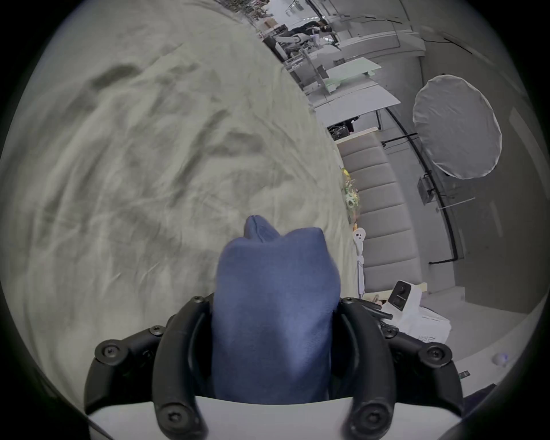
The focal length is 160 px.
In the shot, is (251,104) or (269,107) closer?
(251,104)

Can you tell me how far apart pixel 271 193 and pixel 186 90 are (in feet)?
0.508

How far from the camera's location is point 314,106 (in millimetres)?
2950

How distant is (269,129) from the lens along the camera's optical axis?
23.9 cm

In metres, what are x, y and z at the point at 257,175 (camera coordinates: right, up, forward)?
(-0.021, 0.053, 0.184)

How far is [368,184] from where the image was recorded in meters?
0.934

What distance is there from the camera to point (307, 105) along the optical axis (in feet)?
2.136

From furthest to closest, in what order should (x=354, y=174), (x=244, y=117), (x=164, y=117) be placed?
1. (x=354, y=174)
2. (x=244, y=117)
3. (x=164, y=117)

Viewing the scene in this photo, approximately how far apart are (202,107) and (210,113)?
12 mm

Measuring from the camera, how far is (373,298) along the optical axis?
0.699 metres

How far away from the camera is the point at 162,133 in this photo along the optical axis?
91 mm

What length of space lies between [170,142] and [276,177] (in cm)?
14.8

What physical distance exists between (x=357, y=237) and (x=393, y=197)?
398 millimetres

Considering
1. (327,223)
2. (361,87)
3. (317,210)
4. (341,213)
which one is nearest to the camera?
(317,210)

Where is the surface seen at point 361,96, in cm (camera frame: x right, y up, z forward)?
(164.4, 236.0, 221.4)

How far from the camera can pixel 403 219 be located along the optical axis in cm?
76.2

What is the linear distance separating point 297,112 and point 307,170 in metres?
0.232

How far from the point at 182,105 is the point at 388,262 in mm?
1030

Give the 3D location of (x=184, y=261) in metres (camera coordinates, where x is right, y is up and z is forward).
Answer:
(-0.060, -0.027, 0.095)

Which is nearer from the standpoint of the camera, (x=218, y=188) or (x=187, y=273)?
(x=187, y=273)

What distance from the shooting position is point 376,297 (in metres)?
0.695

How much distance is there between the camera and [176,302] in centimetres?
8.4

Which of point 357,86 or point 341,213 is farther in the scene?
point 357,86
